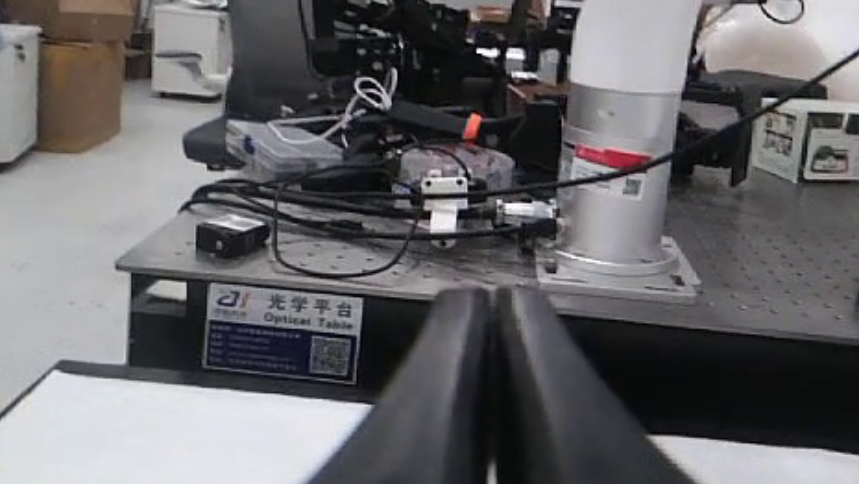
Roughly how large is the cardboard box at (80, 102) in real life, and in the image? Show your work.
Real size: about 45.2 cm
Endpoints: (79, 153), (83, 44)
Size in pixels = sqrt((83 - 79)^2 + (153 - 44)^2) = 109 px
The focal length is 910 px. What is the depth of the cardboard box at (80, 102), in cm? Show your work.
Depth = focal length * real size / size in pixels = 910 * 45.2 / 109 = 377.4 cm
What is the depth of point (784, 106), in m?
1.18
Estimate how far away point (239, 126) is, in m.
1.05
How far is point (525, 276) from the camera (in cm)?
71.6
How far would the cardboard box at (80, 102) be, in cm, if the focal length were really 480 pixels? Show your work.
Depth = focal length * real size / size in pixels = 480 * 45.2 / 109 = 199.0 cm
